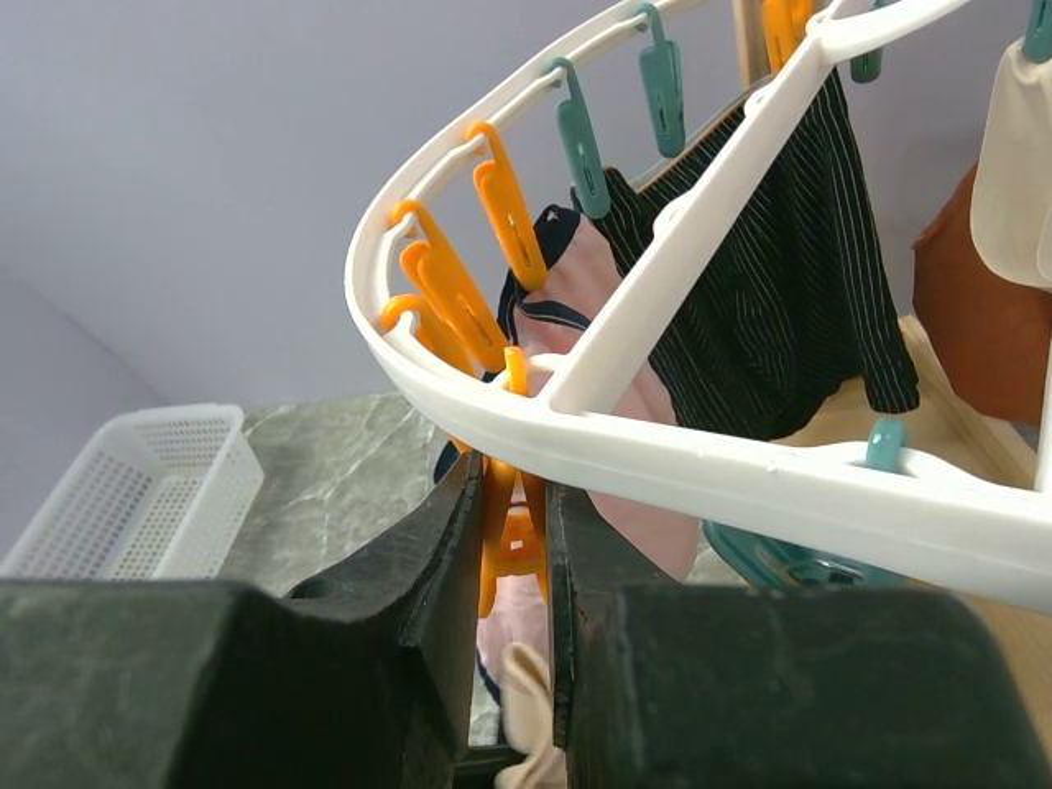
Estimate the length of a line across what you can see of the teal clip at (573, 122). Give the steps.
Physical size ≈ 7.2 cm
Edge pixels: (556, 58), (600, 218)
Size in pixels = √((600 - 556)² + (218 - 58)²) = 166 px
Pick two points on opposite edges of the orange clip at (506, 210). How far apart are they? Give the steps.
Physical size ≈ 6.9 cm
Edge pixels: (474, 123), (535, 288)
Size in pixels = √((535 - 474)² + (288 - 123)²) = 176 px
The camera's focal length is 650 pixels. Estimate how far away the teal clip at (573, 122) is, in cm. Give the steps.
Distance = focal length · physical size / size in pixels = 650 · 7.2 / 166 = 28.2 cm
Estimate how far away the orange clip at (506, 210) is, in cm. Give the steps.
Distance = focal length · physical size / size in pixels = 650 · 6.9 / 176 = 25.5 cm
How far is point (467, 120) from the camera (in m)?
0.26
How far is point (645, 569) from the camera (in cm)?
8.4
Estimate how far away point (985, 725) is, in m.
0.03
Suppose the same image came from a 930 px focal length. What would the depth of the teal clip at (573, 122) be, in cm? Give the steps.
Distance = focal length · physical size / size in pixels = 930 · 7.2 / 166 = 40.3 cm
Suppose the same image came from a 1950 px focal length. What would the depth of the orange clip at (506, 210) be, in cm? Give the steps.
Distance = focal length · physical size / size in pixels = 1950 · 6.9 / 176 = 76.4 cm
